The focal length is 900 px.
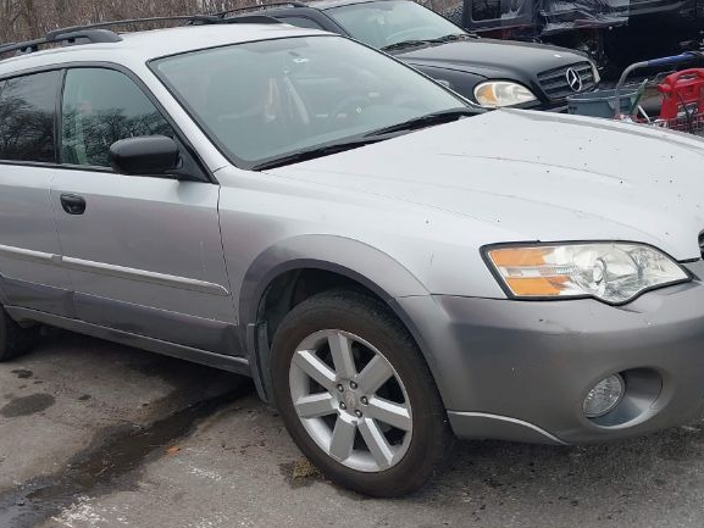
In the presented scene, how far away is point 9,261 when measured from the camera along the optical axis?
4630mm

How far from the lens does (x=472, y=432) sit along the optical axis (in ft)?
9.47

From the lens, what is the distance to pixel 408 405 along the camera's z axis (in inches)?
117

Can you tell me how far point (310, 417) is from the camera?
3.31 m

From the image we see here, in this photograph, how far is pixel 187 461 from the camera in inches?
146

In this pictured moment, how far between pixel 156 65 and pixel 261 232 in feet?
3.64

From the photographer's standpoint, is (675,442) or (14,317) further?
(14,317)

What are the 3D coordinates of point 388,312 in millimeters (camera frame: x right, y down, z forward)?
(121, 163, 3001)

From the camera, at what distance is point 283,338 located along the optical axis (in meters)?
3.26

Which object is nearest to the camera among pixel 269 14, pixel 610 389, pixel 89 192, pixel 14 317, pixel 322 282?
pixel 610 389

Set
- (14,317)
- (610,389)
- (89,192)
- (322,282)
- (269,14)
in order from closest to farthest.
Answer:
(610,389)
(322,282)
(89,192)
(14,317)
(269,14)

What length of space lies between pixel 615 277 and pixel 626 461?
91 cm

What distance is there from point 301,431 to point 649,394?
125 centimetres

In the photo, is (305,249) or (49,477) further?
(49,477)

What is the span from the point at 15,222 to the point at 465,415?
2706 mm

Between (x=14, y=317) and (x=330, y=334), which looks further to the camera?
(x=14, y=317)

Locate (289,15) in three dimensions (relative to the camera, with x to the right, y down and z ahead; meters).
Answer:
(-0.60, -2.37, 8.63)

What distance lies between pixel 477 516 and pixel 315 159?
1467 millimetres

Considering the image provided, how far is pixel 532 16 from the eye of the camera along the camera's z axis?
36.4ft

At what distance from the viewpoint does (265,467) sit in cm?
358

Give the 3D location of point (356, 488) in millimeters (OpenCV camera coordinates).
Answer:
(17, 810, 3233)

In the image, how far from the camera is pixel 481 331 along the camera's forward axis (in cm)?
275

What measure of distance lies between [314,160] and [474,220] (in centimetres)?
89
